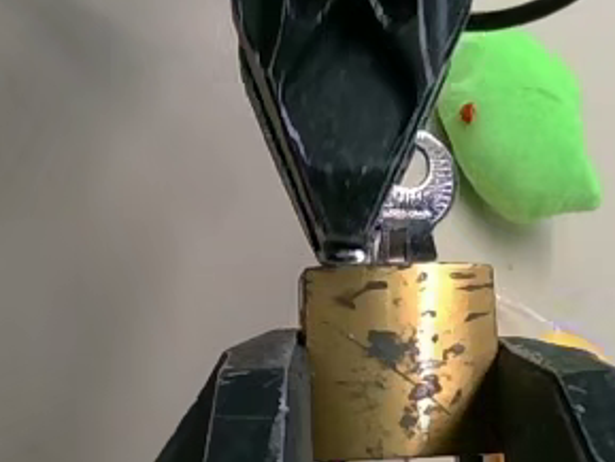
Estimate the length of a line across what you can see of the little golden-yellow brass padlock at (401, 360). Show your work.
True size ≈ 2.4 cm
Endpoints: (396, 267), (407, 456)
Apparent size = sqrt((407 - 396)^2 + (456 - 267)^2) = 189 px
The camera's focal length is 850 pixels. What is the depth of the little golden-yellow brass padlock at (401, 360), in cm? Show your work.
Distance from the camera = focal length * true size / apparent size = 850 * 2.4 / 189 = 10.8 cm
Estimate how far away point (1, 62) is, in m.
0.206
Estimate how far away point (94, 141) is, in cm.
22.0
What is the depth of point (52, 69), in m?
0.217
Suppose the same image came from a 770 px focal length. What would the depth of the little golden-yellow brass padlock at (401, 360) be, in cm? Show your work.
Distance from the camera = focal length * true size / apparent size = 770 * 2.4 / 189 = 9.8 cm
